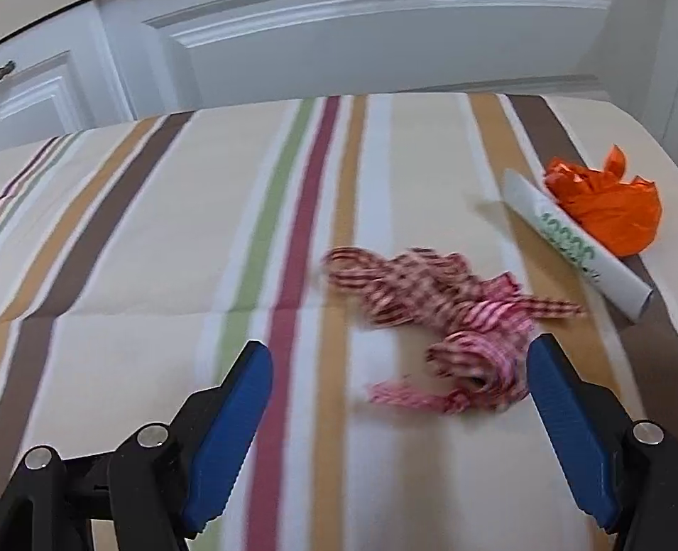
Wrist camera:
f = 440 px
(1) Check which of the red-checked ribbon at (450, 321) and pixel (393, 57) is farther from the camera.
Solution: pixel (393, 57)
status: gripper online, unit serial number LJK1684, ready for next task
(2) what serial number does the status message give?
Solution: LJK1684
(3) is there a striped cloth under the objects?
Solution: yes, there is
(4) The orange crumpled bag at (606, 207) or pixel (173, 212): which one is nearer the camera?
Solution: orange crumpled bag at (606, 207)
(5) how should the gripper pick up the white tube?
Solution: grip it gently across its middle
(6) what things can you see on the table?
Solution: a knotted checked cloth, a white tube and an orange crumpled bundle
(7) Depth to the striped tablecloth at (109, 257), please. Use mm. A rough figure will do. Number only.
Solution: 224
